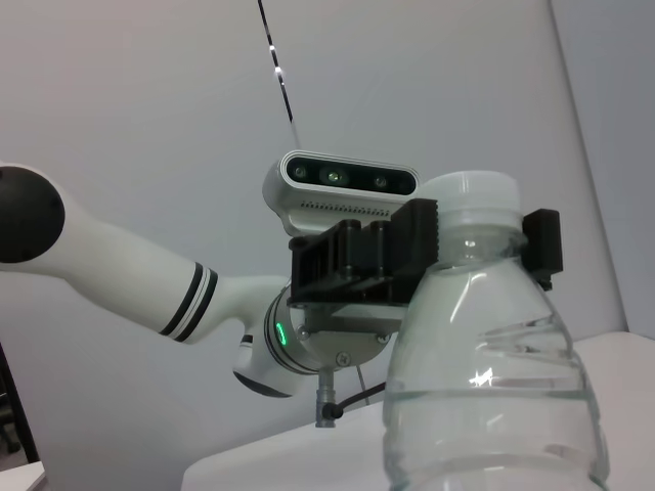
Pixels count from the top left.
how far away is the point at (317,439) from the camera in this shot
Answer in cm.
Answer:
about 73.6 centimeters
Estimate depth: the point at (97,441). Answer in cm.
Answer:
about 75.5 centimeters
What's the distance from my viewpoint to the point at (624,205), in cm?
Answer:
about 74.9 centimeters
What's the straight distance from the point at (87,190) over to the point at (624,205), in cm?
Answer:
about 63.7 centimeters
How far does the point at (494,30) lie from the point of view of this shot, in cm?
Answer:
about 78.1 centimeters
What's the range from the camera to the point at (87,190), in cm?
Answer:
about 73.0 centimeters
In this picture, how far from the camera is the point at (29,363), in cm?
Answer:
about 73.2 centimeters
